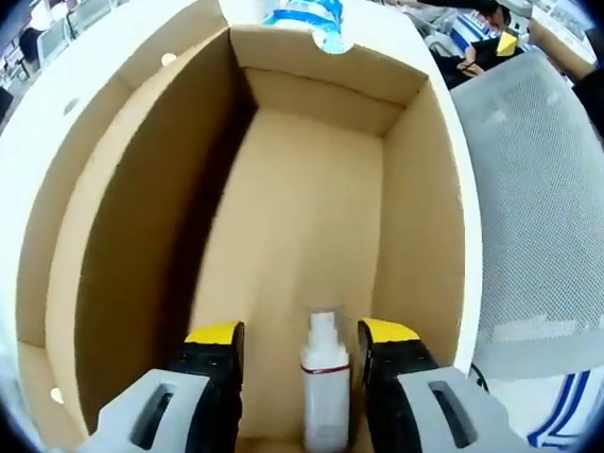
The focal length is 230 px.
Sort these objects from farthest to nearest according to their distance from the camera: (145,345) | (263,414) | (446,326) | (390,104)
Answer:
(390,104)
(263,414)
(145,345)
(446,326)

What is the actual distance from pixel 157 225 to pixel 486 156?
379 mm

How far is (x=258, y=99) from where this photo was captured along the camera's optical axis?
17.4 centimetres

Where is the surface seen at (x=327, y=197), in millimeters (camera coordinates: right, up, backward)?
(20, 22, -174)

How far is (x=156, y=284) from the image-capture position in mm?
112

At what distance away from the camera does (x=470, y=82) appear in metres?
0.239

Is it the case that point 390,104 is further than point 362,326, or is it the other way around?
point 390,104

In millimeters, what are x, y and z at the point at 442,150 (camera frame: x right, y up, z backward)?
(80, 43, -105)

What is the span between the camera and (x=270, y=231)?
0.521ft

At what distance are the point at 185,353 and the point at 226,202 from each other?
0.113 meters

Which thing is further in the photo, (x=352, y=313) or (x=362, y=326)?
(x=352, y=313)

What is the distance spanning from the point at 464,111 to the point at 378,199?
0.871 ft

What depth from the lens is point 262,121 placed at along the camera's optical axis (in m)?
0.184

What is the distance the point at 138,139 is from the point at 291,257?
0.121 m

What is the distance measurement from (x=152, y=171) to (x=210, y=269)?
7.9cm

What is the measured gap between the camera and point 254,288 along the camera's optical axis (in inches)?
5.77

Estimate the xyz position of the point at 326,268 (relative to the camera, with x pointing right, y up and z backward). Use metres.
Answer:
(0.017, -0.030, -0.159)

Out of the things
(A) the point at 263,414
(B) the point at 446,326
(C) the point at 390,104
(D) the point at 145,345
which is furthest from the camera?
(C) the point at 390,104

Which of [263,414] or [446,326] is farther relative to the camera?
[263,414]

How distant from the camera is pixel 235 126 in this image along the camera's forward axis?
0.581 ft

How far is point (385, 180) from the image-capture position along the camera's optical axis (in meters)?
0.179

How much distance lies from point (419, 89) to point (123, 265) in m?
0.218

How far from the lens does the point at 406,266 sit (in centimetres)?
12.1
